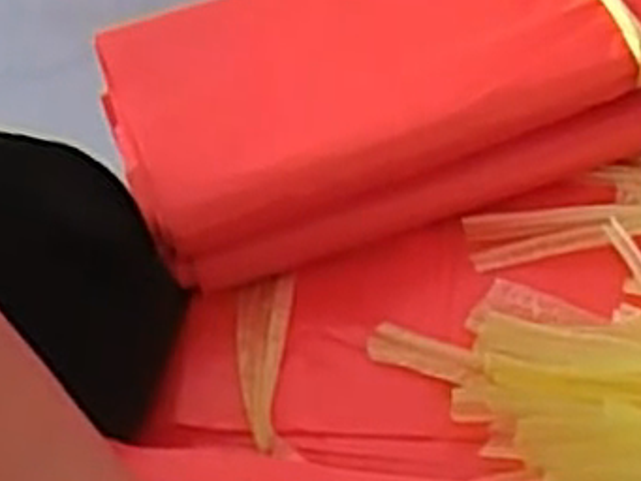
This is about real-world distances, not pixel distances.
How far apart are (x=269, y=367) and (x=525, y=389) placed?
87mm

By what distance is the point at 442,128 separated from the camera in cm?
45.7

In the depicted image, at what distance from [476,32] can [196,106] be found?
0.358 ft

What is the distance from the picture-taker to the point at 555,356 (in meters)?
0.404

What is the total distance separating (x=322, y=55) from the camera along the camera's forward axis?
47.3 cm

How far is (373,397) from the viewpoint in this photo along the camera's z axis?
1.391ft

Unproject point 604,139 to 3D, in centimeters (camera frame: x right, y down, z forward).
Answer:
(10.7, -3.8, 47.9)

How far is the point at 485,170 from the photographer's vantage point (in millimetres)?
470

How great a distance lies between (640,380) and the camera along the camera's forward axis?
1.299 ft

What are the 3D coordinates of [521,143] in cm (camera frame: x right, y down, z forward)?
(7.5, -3.6, 47.1)

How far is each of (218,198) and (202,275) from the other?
33 millimetres

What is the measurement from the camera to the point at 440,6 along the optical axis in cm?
48.7

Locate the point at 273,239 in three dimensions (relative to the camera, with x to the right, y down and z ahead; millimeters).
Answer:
(-17, -1, 459)

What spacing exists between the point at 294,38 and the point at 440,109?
6.6 centimetres

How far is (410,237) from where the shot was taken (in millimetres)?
475

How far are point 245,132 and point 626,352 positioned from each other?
152 millimetres

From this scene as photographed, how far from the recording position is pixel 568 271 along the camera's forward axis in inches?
17.71
